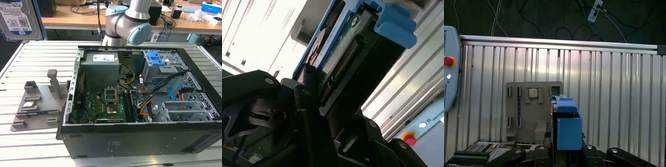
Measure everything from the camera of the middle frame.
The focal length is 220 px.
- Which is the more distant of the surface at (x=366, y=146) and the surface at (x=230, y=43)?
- The surface at (x=230, y=43)
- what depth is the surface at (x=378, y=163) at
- 3.4 inches
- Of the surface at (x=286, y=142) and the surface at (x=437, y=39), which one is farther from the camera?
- The surface at (x=437, y=39)
